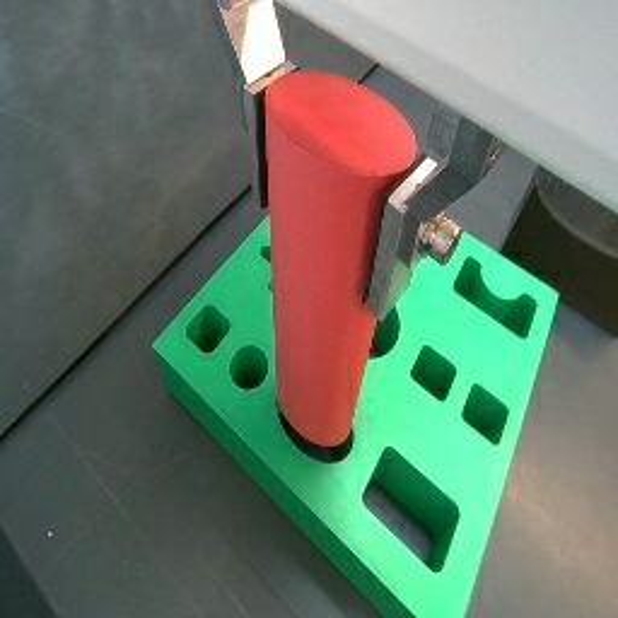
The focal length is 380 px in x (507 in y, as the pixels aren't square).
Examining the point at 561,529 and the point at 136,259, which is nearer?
the point at 561,529

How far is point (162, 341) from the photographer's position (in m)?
0.27

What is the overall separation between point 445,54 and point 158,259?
33.6cm

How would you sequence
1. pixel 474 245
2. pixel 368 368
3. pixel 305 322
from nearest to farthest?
pixel 305 322, pixel 368 368, pixel 474 245

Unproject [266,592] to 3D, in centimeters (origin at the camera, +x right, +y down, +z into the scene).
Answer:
(-2.3, 13.9, 24.8)

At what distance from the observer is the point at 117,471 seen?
27.9 centimetres

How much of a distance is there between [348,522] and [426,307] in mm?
142

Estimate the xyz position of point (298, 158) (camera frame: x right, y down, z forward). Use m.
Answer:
(-0.001, -0.036, 0.118)

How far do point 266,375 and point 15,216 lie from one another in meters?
0.21

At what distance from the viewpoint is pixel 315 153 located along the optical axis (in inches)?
4.55

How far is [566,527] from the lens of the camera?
0.28 m

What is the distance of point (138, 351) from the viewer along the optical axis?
1.070 feet

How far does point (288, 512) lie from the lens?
263 mm

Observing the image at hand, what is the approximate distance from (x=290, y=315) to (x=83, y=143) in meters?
0.25

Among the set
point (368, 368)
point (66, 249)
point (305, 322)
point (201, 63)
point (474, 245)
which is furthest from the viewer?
point (201, 63)

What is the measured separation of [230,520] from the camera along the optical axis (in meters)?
0.27

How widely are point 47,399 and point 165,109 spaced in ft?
0.71

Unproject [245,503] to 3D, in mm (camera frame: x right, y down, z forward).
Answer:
(-41, 104, 273)

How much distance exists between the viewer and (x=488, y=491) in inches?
9.26

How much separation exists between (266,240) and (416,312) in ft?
0.43

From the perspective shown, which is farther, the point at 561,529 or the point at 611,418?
the point at 611,418

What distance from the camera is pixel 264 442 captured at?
0.795 ft

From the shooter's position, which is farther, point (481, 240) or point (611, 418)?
point (481, 240)
